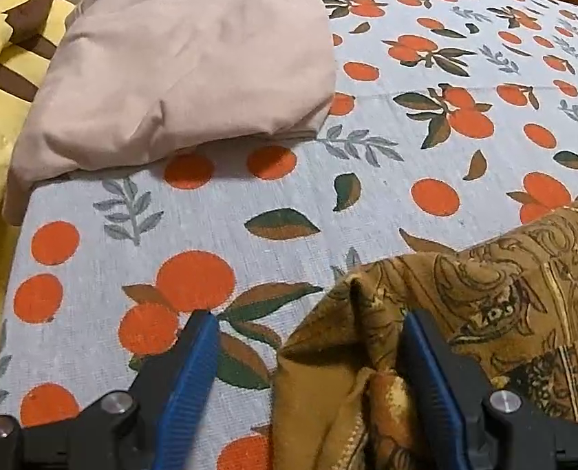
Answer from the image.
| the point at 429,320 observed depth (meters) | 0.101 |
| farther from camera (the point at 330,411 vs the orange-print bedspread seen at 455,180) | orange-print bedspread seen at 455,180 |
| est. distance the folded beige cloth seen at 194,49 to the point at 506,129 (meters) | 0.171 |
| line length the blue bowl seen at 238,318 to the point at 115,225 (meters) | can't see any blue bowl |
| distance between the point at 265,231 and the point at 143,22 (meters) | 0.158 |
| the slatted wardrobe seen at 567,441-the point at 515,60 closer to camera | not found |
